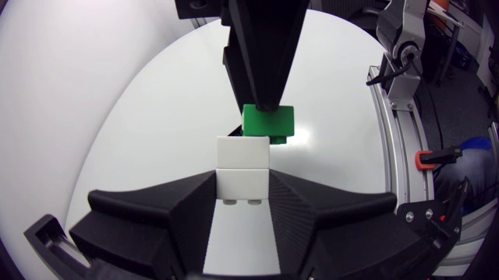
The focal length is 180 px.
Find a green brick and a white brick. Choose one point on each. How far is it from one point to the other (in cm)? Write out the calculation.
Green brick: at (268, 123), depth ≈ 10.9 cm
White brick: at (243, 164), depth ≈ 10.4 cm
Gap in the image plane ≈ 2.9 cm
Depth gap = 10.9 − 10.4 = 0.5 cm
Distance = √(gap in the image plane² + depth gap²) = √(2.9² + 0.5²) = 2.9 cm
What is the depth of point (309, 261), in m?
0.037
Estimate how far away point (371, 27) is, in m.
0.581
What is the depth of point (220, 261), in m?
0.206
